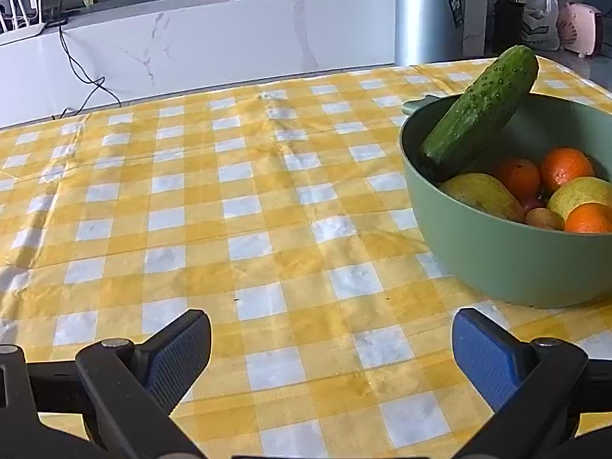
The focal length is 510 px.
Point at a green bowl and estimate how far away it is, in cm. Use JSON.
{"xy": [519, 259], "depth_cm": 26.2}
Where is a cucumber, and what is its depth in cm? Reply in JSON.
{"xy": [484, 113], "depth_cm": 33.5}
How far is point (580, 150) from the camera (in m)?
0.39
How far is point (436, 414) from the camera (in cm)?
24.6
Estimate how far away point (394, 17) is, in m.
1.85
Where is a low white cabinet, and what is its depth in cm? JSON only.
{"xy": [191, 46], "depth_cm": 170.3}
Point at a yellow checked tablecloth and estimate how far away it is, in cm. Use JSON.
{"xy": [191, 205], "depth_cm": 41.9}
